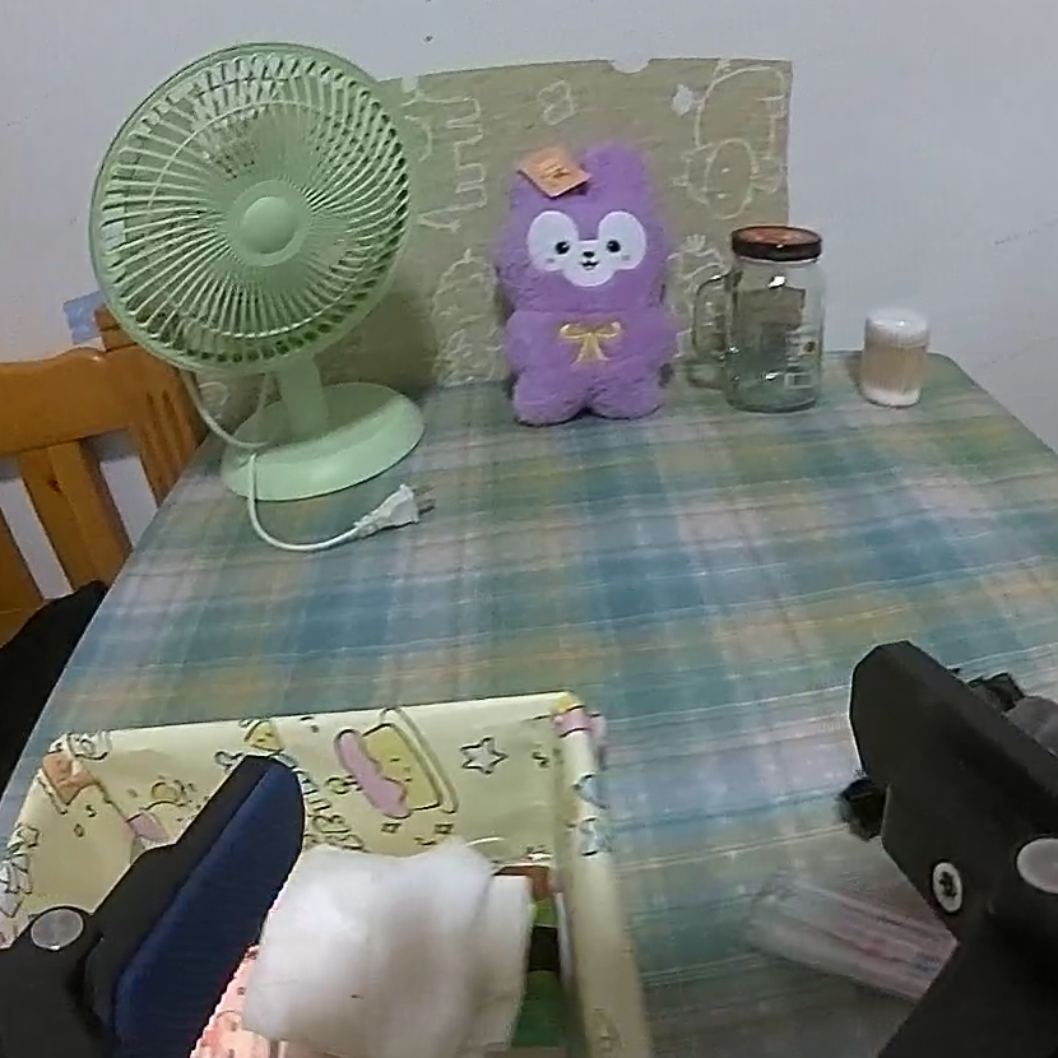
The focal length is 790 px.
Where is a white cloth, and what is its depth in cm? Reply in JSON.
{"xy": [391, 963], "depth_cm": 19.9}
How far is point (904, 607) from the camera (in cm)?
41.6
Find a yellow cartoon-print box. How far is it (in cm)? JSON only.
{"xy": [504, 778], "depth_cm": 24.9}
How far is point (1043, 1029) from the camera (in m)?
0.045
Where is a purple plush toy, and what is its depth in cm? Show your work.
Pixel: (583, 260)
Edge pixels: (504, 290), (666, 277)
Span in the image = √((666 − 504)² + (290 − 277)²) = 163 px
True span ≈ 12.9 cm
Depth = focal length × true span / span in the image = 790 × 12.9 / 163 = 62.5 cm
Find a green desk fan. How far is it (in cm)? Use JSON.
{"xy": [249, 203], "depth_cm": 39.0}
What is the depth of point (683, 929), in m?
0.270
